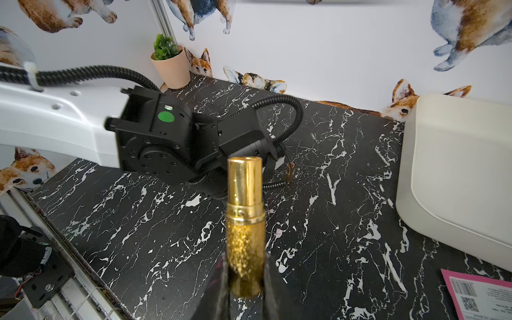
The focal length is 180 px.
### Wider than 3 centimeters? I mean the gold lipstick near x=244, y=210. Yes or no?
No.

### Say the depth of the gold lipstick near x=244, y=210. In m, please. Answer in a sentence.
The distance between the lens and the gold lipstick near x=244, y=210 is 0.079 meters.

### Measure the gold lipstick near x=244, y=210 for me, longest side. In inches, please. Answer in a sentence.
In the real world, the longest dimension of the gold lipstick near x=244, y=210 is about 2.3 inches.

